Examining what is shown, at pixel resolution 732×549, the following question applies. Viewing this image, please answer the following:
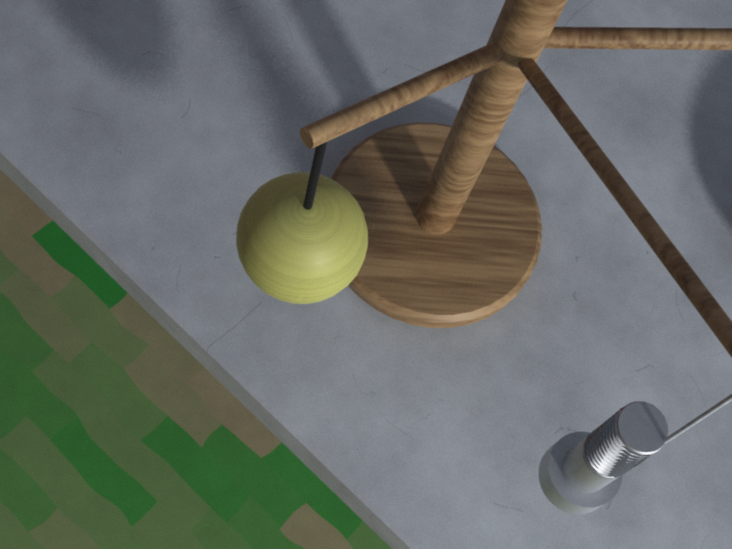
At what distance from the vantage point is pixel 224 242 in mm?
585

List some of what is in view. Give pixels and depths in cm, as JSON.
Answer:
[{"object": "bolt", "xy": [601, 457], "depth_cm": 41.9}]

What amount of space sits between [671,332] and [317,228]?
235 millimetres

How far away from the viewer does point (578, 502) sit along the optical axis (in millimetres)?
451

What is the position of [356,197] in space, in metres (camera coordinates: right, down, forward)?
(-0.005, -0.040, 0.590)

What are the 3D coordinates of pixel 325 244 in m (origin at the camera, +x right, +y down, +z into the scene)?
(-0.016, -0.012, 0.464)

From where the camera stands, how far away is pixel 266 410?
21.92 inches

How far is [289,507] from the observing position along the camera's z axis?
136.2 centimetres

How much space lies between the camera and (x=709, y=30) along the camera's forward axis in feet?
1.446

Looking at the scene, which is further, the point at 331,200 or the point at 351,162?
the point at 351,162

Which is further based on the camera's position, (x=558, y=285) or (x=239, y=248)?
(x=558, y=285)

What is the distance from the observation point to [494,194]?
1.979 feet

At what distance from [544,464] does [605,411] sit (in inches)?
5.06

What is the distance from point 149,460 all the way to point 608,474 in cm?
100.7

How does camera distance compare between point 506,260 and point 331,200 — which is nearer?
point 331,200

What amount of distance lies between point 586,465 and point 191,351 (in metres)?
0.234

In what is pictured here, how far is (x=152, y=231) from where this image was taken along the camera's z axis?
0.581 metres

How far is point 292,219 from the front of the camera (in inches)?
18.18
